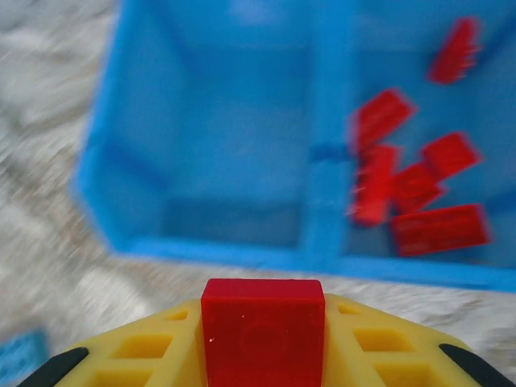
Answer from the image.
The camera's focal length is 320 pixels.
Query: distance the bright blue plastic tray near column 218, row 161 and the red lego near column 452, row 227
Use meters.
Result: 0.21 metres
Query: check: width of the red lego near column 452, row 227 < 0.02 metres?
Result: nope
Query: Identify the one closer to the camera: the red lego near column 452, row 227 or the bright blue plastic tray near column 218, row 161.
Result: the red lego
